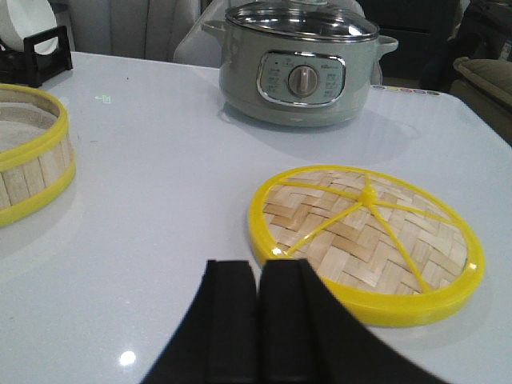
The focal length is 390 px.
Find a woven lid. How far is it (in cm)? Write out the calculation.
Pixel: (365, 241)
Opposite edges: (265, 182), (467, 299)
Span in the image = sqrt((467 - 265)**2 + (299 - 182)**2) = 233 px
Actual span ~ 21.5 cm
Distance = focal length * actual span / span in the image = 390 * 21.5 / 233 = 36.0 cm
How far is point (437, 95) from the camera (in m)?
0.820
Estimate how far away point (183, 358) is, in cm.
7.4
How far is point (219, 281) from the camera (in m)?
0.103
